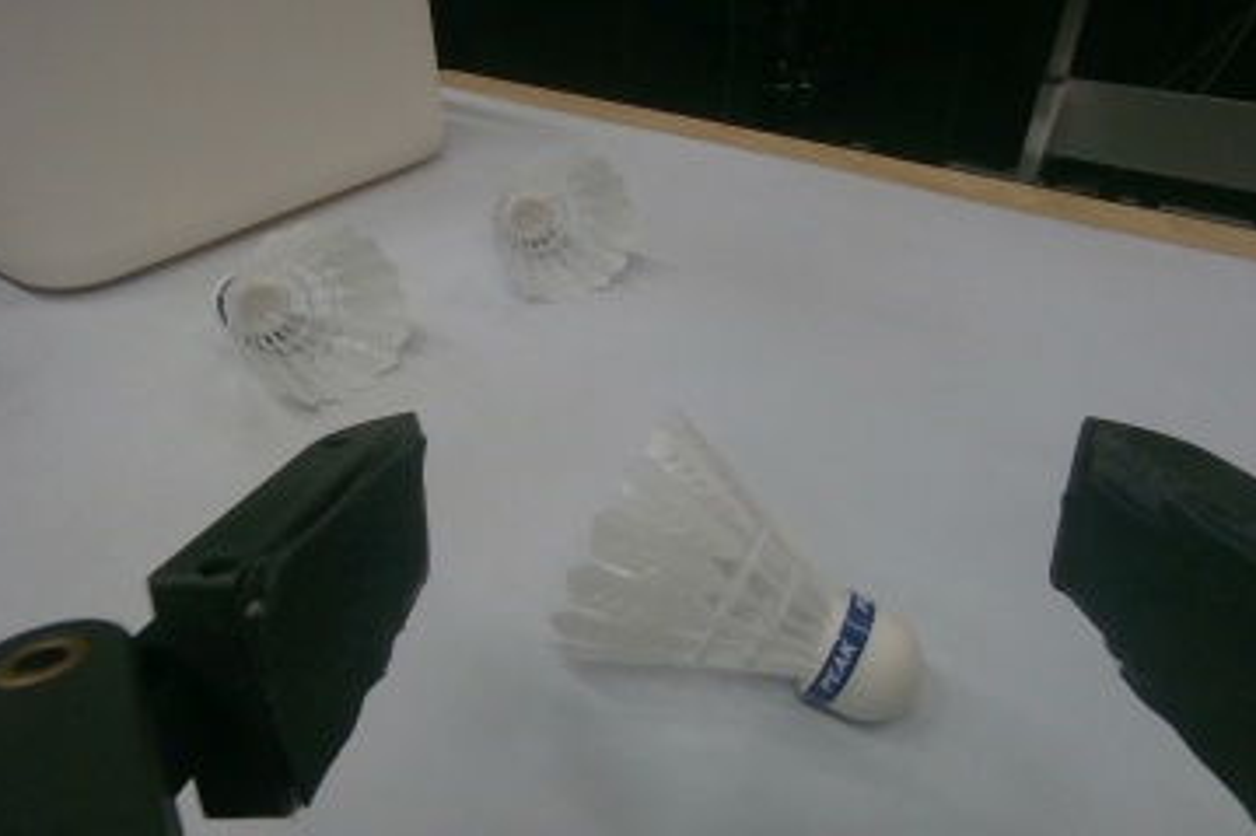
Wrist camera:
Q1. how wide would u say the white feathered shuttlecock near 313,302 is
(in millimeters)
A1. 60 mm

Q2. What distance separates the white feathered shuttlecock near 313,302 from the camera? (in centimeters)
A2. 27.9 cm

